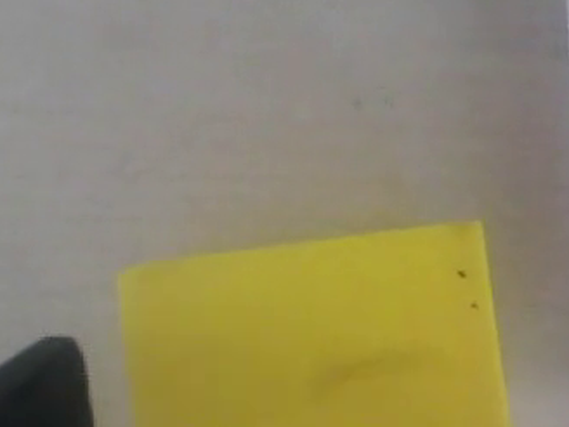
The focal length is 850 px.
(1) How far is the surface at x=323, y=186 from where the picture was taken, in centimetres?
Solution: 20.0 cm
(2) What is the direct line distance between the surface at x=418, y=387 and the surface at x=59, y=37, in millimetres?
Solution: 121 mm
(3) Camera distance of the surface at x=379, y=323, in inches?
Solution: 5.2 in
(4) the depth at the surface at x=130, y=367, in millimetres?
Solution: 132 mm
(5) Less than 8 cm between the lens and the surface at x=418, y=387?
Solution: nope
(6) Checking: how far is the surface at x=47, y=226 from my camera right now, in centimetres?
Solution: 19.7 cm
